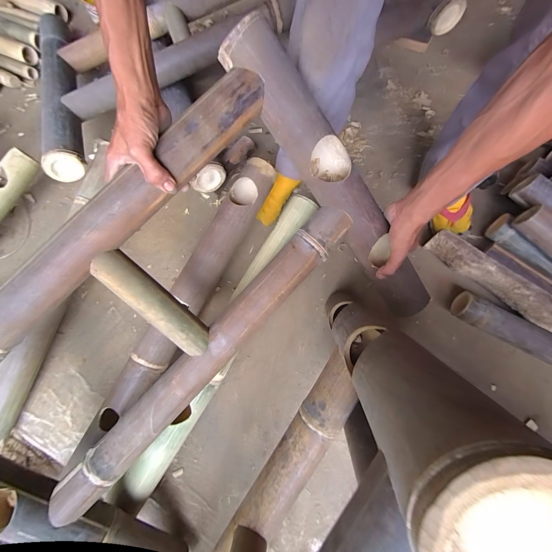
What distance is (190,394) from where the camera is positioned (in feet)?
1.298

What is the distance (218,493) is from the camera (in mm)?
504

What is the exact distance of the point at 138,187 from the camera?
32.2cm

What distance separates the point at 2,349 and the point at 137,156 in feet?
0.883

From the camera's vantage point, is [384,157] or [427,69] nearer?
[384,157]

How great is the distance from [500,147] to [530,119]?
0.032 m

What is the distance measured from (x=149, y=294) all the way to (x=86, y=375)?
36.0 cm

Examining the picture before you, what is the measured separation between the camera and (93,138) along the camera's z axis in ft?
2.279

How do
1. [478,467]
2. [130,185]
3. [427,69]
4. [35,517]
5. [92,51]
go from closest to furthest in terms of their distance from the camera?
[478,467], [130,185], [35,517], [92,51], [427,69]

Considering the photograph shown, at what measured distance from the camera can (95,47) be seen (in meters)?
0.666

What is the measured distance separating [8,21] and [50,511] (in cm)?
116.7

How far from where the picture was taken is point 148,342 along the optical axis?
493mm

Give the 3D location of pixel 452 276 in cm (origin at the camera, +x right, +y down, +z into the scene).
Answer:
(39.2, 0.2, 61.6)

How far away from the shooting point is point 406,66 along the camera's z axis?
78.3cm

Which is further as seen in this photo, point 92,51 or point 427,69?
point 427,69

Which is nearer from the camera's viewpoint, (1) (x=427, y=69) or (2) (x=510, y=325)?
(2) (x=510, y=325)

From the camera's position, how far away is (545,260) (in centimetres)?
56.0

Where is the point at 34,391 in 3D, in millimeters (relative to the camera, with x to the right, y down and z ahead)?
(-489, 233, 560)

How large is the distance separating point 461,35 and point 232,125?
0.962 m

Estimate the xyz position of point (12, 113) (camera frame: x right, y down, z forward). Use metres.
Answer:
(-0.705, -0.435, 0.743)

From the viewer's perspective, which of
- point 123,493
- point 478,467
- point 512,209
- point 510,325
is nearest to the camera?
point 478,467

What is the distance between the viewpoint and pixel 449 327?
58.7cm

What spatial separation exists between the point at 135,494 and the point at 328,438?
0.355m
